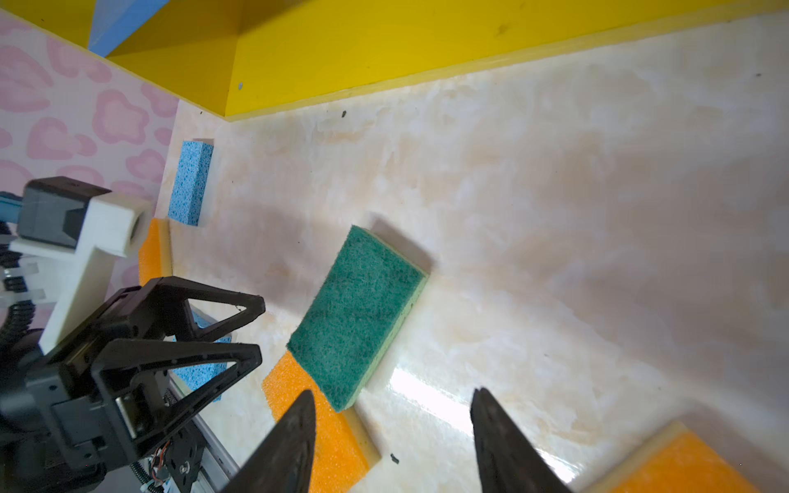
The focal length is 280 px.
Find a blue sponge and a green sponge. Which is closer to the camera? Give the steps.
Blue sponge: at (195, 151), depth ~ 41.7 cm
Green sponge: at (341, 339), depth ~ 21.2 cm
Compare the depths: 21.2 < 41.7
Answer: green sponge
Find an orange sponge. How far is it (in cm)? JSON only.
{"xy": [346, 454], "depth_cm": 21.3}
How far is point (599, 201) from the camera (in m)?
0.16
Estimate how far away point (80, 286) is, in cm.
15.6
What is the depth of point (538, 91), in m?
0.18
